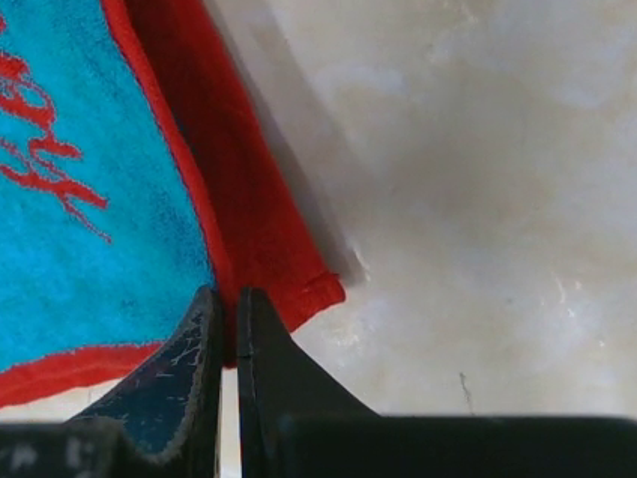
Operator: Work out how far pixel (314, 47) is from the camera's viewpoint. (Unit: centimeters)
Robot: Close to 15.2 cm.
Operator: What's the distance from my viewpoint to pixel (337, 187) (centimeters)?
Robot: That's 16.5 cm.
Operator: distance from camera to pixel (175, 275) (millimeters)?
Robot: Pixel (175, 275) sits about 179 mm away.
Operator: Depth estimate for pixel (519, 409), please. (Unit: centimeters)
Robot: Estimated at 17.3 cm.
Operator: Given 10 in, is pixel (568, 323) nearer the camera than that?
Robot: Yes.
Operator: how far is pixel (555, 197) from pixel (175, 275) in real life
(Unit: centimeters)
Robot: Estimated: 9.9 cm.
